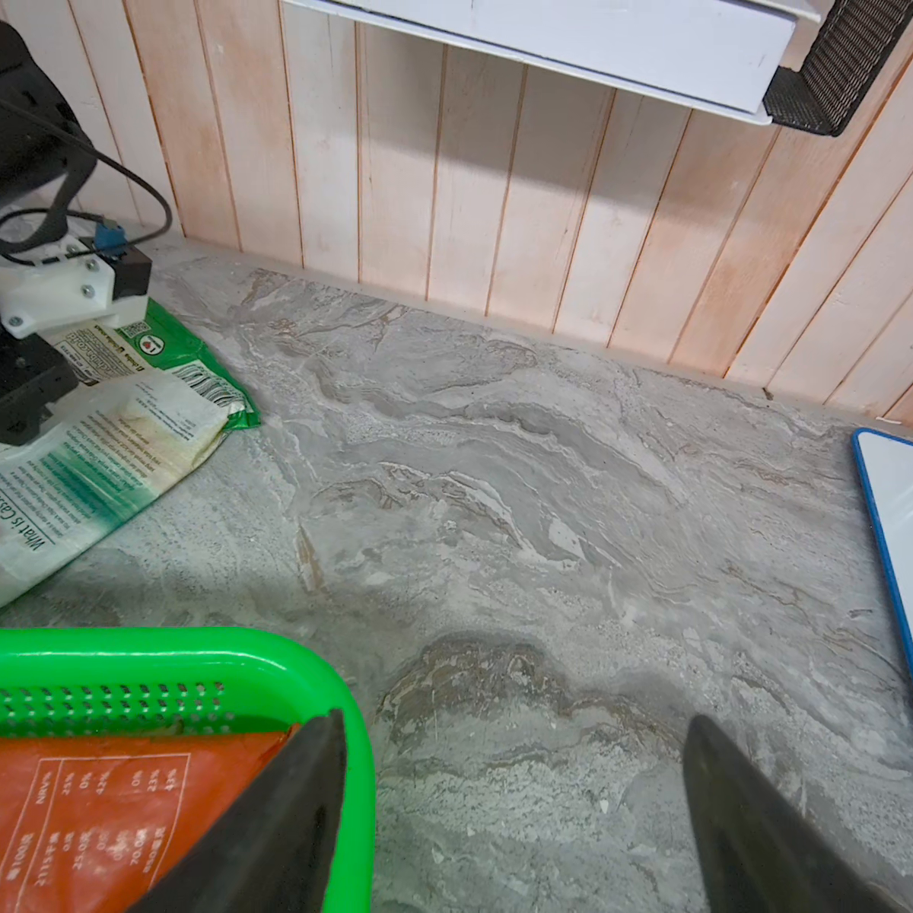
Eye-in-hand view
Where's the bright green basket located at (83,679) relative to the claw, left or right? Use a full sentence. To grasp the bright green basket located at (83,679), the jaws have to slide left.
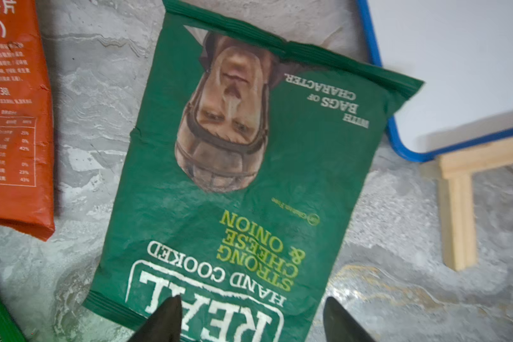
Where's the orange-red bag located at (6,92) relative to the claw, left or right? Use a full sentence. To grasp the orange-red bag located at (6,92), the jaws have to slide left.
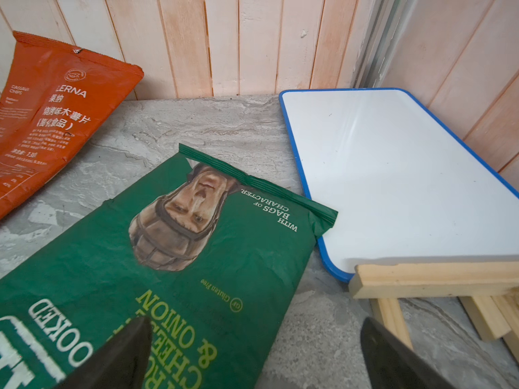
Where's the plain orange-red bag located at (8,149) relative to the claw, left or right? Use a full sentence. To grasp the plain orange-red bag located at (8,149), the jaws have to slide left.
